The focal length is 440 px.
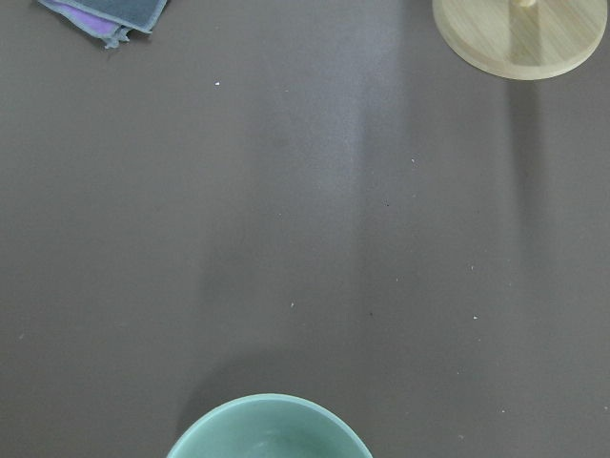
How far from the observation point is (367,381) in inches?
12.31

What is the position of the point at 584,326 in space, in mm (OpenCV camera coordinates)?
(201, 72, 317)

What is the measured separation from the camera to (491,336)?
318 mm

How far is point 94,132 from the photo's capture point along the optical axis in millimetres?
380

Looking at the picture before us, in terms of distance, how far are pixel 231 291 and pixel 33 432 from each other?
0.169 m

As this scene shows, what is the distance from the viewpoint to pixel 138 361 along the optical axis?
1.060 ft

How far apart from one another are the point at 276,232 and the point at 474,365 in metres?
0.174

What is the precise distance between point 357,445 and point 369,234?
0.152m

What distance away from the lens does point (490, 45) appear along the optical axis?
0.377 m

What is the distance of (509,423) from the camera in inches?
11.85

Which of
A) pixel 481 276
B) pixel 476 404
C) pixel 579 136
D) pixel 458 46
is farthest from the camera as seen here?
pixel 458 46

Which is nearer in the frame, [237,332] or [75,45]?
[237,332]

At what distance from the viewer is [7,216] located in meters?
0.360

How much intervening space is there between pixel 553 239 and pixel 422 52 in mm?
193

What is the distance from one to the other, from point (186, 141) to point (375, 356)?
23.1cm

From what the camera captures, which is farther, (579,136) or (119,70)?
(119,70)

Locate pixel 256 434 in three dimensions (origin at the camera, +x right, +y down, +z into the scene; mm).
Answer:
(-32, 135, 287)

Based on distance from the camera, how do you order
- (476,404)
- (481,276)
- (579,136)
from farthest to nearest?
(579,136) → (481,276) → (476,404)

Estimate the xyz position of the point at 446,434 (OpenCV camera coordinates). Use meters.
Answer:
(0.096, 0.141, 0.301)

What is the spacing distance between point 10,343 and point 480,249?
0.363 metres

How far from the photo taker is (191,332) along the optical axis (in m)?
0.328

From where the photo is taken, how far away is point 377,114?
14.72 inches

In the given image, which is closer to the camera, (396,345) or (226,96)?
(396,345)
